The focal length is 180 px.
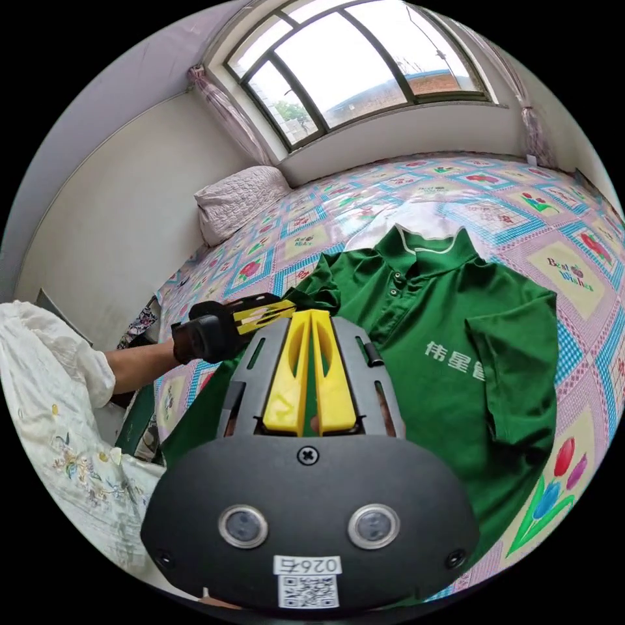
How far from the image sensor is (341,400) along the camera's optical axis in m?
0.068

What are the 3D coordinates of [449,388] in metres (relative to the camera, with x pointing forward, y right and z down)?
(0.201, 0.187, 0.100)

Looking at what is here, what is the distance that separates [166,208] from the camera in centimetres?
175.3

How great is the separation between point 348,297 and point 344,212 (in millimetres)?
581

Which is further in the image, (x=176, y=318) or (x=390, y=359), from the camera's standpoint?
(x=176, y=318)

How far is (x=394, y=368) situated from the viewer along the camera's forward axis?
26.3cm

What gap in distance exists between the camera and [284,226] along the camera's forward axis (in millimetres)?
1051

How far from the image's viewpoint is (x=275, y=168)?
1948mm

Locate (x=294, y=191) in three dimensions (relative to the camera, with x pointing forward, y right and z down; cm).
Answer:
(202.6, -26.8, -161.3)

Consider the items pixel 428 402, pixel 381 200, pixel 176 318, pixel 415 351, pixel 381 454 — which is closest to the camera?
pixel 381 454

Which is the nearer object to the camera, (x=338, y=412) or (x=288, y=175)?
(x=338, y=412)

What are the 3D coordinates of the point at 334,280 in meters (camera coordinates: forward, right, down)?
(0.466, 0.049, -0.092)

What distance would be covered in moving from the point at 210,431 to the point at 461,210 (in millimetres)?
948

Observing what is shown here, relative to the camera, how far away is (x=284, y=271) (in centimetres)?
65.5

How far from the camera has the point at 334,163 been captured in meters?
1.602

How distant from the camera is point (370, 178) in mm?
1016

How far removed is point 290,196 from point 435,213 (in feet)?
6.172

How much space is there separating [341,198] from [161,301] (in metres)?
2.588

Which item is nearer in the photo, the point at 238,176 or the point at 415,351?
the point at 415,351

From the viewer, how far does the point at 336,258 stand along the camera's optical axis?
0.518 meters

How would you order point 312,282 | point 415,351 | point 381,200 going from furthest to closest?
point 381,200 → point 312,282 → point 415,351

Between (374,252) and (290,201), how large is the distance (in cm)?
156.4

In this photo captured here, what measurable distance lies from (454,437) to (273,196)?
2631 millimetres
